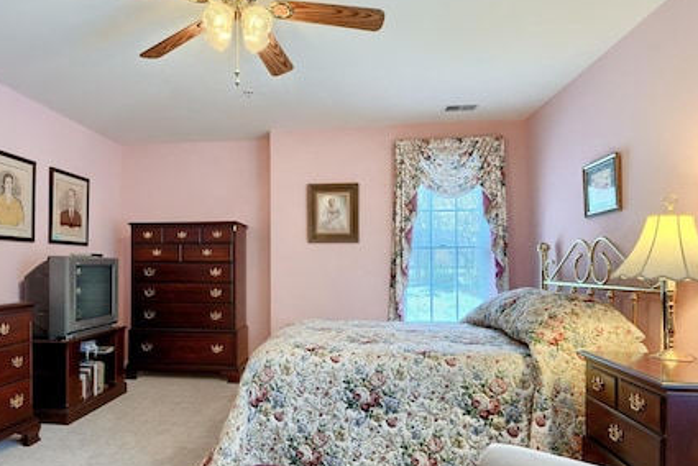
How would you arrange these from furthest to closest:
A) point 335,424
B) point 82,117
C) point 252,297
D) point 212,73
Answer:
point 252,297 > point 82,117 > point 212,73 > point 335,424

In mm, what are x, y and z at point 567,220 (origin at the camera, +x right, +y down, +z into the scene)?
(1651, -79, 3786)

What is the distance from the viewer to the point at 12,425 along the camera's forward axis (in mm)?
2396

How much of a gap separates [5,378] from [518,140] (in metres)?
4.66

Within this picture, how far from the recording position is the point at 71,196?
3871 mm

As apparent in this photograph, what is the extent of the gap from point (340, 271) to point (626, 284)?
2372mm

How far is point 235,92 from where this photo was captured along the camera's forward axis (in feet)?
11.5

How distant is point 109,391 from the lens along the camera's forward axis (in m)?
3.45

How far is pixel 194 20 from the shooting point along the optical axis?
2.45 meters

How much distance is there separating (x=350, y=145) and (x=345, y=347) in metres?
2.56

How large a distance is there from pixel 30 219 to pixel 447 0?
3.40 metres

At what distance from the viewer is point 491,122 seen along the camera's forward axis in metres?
4.63

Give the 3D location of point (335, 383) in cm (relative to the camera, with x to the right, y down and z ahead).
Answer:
(-8, 84, 244)

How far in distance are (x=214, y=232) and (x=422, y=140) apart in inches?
88.0

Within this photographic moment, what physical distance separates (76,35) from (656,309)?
359 centimetres

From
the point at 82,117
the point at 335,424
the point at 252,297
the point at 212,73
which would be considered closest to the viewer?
the point at 335,424

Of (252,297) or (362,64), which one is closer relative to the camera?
(362,64)

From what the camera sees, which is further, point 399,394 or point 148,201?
point 148,201

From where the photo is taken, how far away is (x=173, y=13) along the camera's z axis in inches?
92.3

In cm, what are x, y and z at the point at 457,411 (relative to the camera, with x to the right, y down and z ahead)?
(56, 96, 244)

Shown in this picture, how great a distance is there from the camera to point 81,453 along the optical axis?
2.44 m

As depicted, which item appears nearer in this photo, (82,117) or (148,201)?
(82,117)

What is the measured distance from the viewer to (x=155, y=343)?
4176 millimetres
